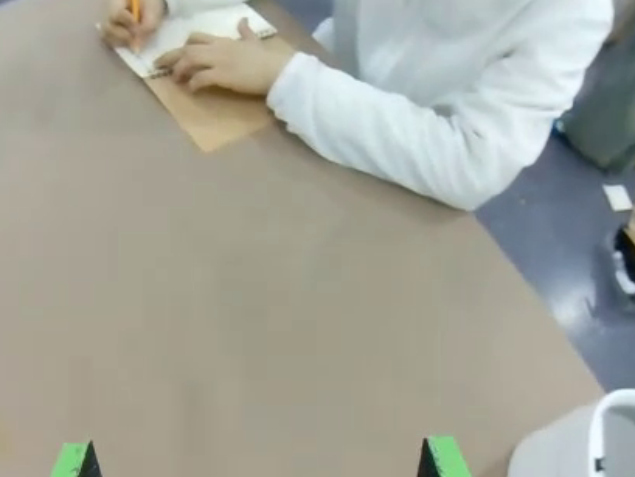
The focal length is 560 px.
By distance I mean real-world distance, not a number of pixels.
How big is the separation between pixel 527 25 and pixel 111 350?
0.552m

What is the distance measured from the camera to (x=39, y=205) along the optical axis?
0.544 meters

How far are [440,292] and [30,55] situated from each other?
0.597 meters

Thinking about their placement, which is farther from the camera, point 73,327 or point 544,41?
point 544,41

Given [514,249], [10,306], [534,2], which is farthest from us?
[514,249]

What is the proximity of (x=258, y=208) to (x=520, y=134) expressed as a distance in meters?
0.303

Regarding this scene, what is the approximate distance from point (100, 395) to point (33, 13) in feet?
1.898

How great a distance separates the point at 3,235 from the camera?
517mm

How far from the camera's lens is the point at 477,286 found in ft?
1.996

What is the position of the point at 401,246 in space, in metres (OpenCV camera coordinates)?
(0.092, 0.008, 0.614)

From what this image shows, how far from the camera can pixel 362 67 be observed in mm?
784

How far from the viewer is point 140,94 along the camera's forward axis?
654 mm

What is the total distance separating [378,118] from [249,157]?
0.150 m

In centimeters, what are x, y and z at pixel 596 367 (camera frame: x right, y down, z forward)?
(92.4, 39.7, 166.4)

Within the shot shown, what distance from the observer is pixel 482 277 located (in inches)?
24.27

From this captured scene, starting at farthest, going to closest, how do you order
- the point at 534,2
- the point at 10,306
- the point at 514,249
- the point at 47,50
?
the point at 514,249 → the point at 47,50 → the point at 534,2 → the point at 10,306

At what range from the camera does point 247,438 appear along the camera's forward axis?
0.468 meters

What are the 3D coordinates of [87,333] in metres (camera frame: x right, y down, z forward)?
(-0.211, 0.085, 0.485)

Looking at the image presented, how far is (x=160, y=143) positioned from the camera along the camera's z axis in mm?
618

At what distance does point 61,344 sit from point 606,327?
70.51 inches

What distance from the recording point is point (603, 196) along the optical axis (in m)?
2.094

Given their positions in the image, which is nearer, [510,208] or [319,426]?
[319,426]

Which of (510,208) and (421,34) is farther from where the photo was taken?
(510,208)
